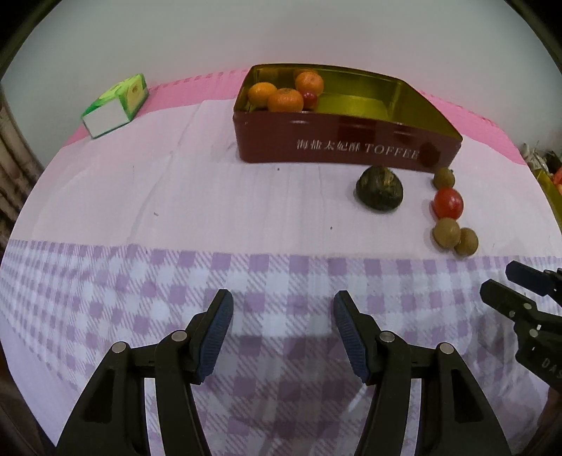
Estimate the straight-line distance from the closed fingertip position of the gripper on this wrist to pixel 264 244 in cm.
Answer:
3.6

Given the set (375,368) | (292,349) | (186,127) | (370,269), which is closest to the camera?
(375,368)

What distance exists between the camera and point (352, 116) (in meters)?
0.146

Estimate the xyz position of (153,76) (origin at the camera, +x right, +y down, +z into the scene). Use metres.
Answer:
(-0.295, -0.367, 0.324)

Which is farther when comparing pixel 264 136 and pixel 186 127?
pixel 186 127

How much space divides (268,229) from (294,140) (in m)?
0.080

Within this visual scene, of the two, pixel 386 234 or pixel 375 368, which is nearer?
pixel 375 368

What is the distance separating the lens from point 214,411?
9.1cm

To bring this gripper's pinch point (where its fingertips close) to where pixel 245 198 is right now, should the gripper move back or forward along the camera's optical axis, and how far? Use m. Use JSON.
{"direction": "forward", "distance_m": 0.037}

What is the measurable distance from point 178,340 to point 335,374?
0.287ft

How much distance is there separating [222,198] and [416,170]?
194 mm

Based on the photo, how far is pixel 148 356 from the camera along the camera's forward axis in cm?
6.3

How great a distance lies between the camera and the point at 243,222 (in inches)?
6.13

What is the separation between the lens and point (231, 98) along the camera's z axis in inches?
10.63

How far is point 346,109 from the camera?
0.251 metres

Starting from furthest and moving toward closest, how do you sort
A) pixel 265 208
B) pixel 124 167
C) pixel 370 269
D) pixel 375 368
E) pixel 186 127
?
1. pixel 186 127
2. pixel 124 167
3. pixel 265 208
4. pixel 370 269
5. pixel 375 368

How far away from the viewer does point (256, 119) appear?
0.151m

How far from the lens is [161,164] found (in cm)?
19.4

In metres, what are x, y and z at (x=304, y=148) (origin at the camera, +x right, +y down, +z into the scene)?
(0.019, -0.077, 0.176)

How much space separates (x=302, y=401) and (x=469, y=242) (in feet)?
0.550

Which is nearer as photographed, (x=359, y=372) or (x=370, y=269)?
(x=359, y=372)

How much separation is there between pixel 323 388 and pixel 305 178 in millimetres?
157

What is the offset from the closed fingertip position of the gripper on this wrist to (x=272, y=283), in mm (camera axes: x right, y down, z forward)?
(-6, -6, 2)

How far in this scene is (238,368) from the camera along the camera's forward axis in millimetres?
106

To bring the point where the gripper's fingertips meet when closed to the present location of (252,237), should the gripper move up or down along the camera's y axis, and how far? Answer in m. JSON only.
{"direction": "up", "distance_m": 0.035}

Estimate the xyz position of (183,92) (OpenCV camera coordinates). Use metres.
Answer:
(-0.183, -0.269, 0.303)

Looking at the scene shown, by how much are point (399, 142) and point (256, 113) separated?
0.415 feet
